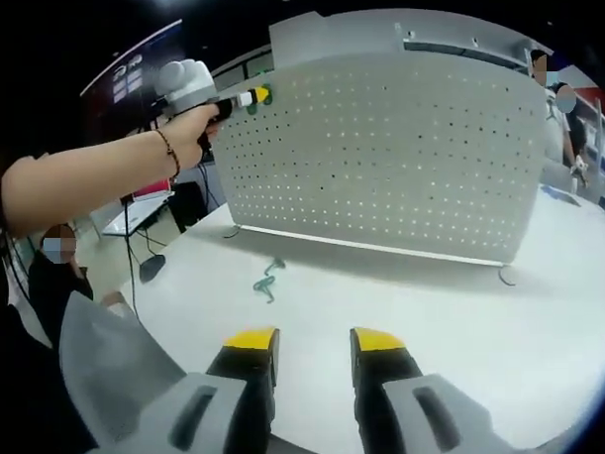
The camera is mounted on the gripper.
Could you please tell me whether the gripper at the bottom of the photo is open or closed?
The gripper is open.
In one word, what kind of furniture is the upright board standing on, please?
Table
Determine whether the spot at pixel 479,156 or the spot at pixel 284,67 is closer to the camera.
The spot at pixel 479,156, it seems.
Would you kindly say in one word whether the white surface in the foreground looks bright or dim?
Bright
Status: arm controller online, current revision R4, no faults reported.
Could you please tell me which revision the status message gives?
Revision R4
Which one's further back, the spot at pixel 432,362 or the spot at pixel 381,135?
The spot at pixel 381,135 is the more distant one.
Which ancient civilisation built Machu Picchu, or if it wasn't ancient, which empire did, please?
The Inca Empire
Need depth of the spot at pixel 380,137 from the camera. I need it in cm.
About 29.6 cm.
